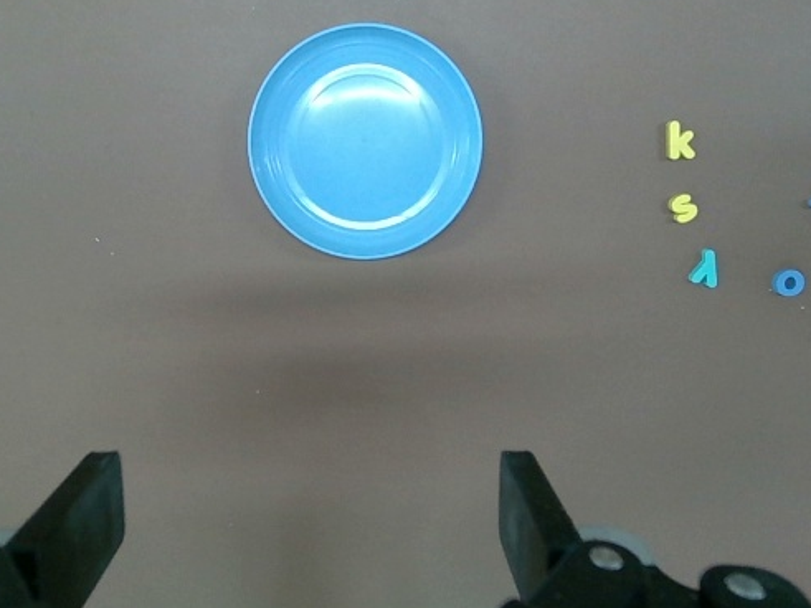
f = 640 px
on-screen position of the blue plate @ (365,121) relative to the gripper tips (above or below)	above
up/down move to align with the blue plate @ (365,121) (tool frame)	up 0.116 meters
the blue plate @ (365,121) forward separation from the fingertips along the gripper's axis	0.401 meters
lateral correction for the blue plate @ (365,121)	right
